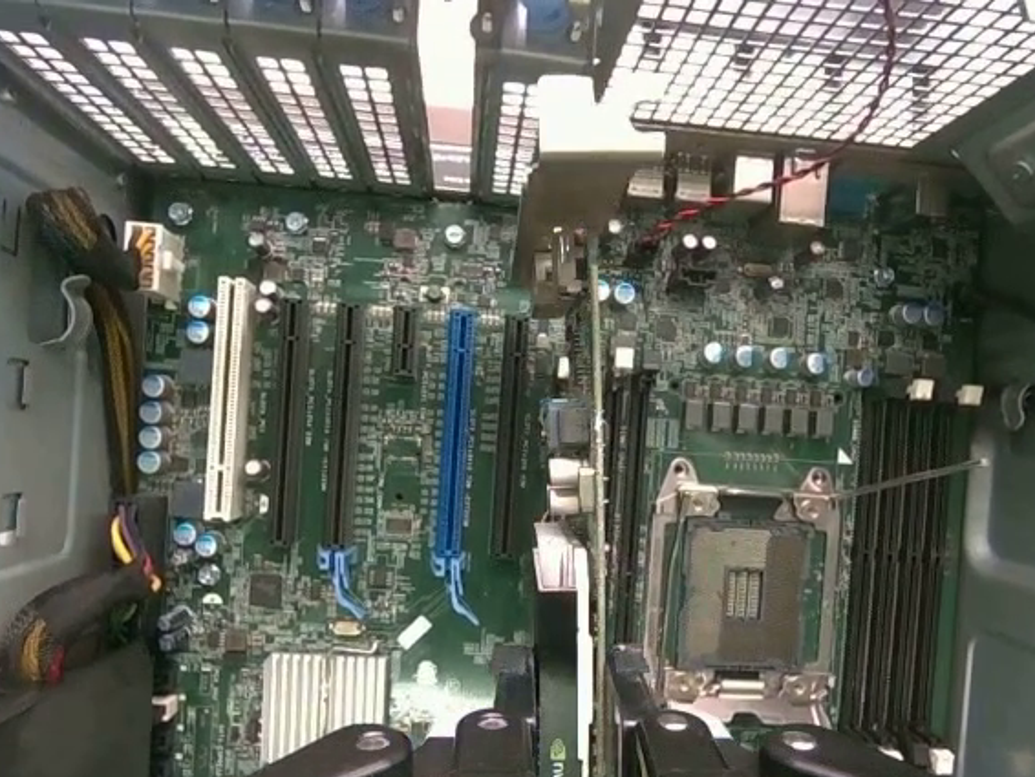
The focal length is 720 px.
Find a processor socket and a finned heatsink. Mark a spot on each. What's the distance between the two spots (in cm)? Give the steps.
Processor socket: pixel (736, 587), depth ≈ 28.1 cm
Finned heatsink: pixel (328, 702), depth ≈ 26.4 cm
Offset in the image plane ≈ 16.0 cm
Depth offset = 28.1 - 26.4 = 1.7 cm
Straight-line distance = sqrt(offset in the image plane^2 + depth offset^2) = sqrt(16.0^2 + 1.7^2) = 16.1 cm
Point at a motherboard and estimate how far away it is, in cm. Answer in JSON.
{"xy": [406, 649], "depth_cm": 27.0}
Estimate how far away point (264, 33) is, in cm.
16.2
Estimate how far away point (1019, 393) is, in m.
0.27
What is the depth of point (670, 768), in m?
0.10
